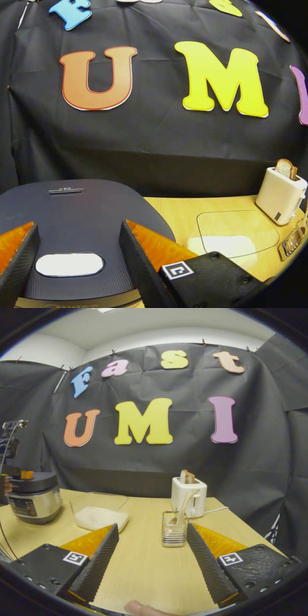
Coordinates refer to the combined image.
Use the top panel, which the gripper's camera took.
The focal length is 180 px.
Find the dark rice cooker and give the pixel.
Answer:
[68,210]

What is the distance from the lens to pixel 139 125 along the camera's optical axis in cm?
55.6

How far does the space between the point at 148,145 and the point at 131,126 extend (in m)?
0.088

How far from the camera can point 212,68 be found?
0.505 meters

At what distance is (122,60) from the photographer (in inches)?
20.97

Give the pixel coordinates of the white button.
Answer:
[69, 264]

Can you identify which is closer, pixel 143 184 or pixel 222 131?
pixel 222 131

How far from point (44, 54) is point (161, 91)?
0.524 meters

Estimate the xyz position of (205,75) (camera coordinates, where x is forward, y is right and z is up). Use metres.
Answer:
(0.515, 0.205, 0.288)

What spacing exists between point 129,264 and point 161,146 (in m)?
0.474

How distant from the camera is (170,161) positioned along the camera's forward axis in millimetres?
572

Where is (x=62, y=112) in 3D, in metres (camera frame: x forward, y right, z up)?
(0.535, -0.320, 0.177)

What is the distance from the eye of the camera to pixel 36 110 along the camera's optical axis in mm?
523

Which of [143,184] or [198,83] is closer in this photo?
[198,83]

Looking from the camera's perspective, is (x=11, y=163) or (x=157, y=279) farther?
(x=11, y=163)

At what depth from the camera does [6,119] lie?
50.4 cm

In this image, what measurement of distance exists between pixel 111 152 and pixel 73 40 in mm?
559

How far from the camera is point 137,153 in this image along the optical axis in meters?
0.565

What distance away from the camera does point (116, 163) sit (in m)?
0.579
